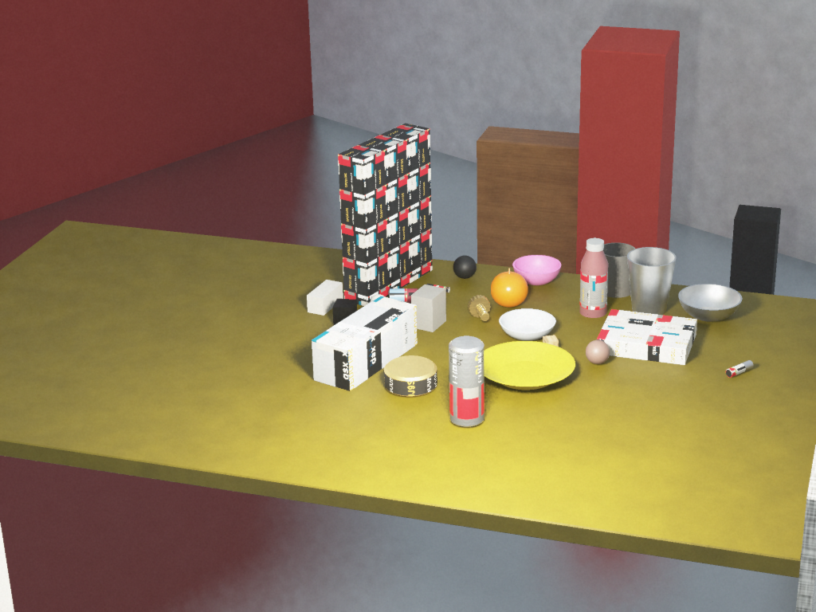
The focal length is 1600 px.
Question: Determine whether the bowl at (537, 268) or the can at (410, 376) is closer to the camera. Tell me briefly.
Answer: Pretty sure it's the can.

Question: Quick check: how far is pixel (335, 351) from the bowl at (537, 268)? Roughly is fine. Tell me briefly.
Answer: approx 0.6 meters

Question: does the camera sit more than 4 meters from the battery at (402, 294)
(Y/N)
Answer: N

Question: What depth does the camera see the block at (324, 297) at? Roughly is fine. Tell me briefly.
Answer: The camera is 2.8 meters from the block at (324, 297).

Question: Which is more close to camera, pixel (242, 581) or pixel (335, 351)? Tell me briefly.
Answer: Pixel (335, 351), I think.

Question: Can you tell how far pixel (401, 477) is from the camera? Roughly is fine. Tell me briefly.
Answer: Looks like 2.3 meters.

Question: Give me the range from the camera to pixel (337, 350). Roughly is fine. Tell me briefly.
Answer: It's about 2.5 meters away.

